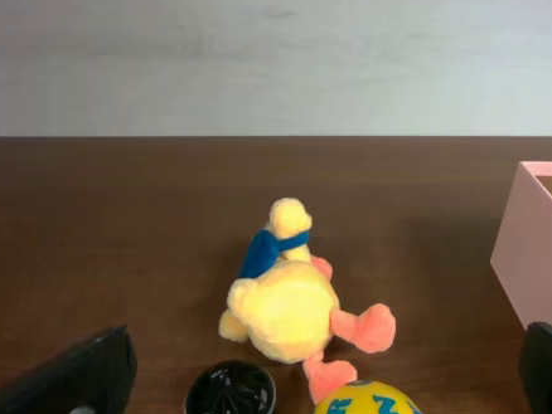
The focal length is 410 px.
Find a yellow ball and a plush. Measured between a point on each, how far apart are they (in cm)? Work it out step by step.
Yellow ball: at (367, 404), depth ≈ 18.9 cm
Plush: at (285, 313), depth ≈ 25.6 cm
Offset across the image ≈ 5.1 cm
Depth offset = 25.6 − 18.9 = 6.7 cm
Straight-line distance = √(offset across the image² + depth offset²) = √(5.1² + 6.7²) = 8.4 cm
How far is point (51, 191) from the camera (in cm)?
47.3
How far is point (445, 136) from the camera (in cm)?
63.0
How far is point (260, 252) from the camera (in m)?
0.298
